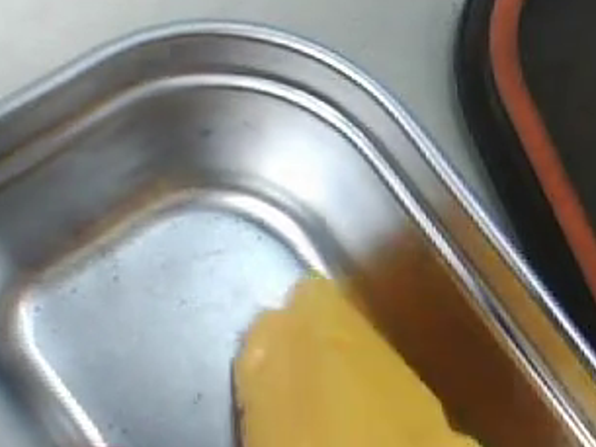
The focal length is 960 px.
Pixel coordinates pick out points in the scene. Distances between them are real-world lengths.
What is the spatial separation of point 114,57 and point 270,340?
64mm

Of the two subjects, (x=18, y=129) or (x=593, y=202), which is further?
(x=593, y=202)

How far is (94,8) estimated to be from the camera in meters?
0.224

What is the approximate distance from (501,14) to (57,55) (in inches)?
4.02

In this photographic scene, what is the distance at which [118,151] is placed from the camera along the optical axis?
0.636 ft

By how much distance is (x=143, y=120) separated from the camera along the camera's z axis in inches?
7.53

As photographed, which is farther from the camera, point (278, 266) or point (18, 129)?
point (278, 266)

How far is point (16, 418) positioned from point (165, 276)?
44mm

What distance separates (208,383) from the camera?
0.207 meters

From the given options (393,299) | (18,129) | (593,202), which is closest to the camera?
(18,129)

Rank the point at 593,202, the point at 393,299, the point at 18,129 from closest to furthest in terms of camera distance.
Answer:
1. the point at 18,129
2. the point at 393,299
3. the point at 593,202

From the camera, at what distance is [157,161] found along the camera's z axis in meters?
0.204

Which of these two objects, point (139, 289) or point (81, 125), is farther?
point (139, 289)

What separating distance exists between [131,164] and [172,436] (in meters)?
0.057

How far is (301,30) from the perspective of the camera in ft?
0.757

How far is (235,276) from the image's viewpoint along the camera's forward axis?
21.2cm

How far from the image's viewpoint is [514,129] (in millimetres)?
219

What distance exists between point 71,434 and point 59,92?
0.072m

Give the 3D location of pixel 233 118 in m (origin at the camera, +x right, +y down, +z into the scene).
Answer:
(-0.013, -0.021, 0.198)

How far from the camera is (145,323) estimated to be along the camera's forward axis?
20.8cm

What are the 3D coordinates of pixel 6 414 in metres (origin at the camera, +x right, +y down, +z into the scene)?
(-0.054, 0.036, 0.182)

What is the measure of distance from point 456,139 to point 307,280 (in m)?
0.054

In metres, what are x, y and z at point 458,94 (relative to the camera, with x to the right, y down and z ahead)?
(0.039, -0.031, 0.233)
